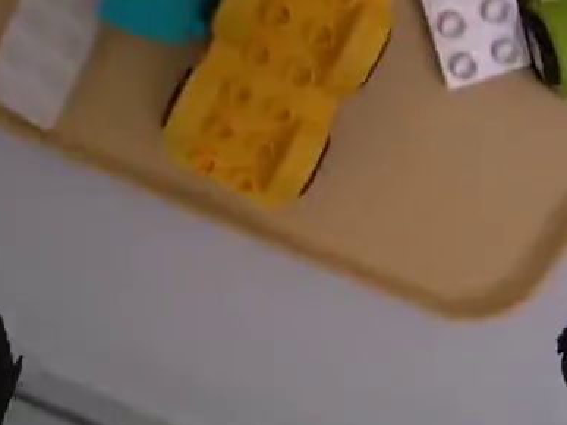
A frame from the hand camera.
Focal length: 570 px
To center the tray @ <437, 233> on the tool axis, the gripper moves 0.065 meters right and 0.075 meters down.
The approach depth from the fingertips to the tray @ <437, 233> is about 0.134 meters.
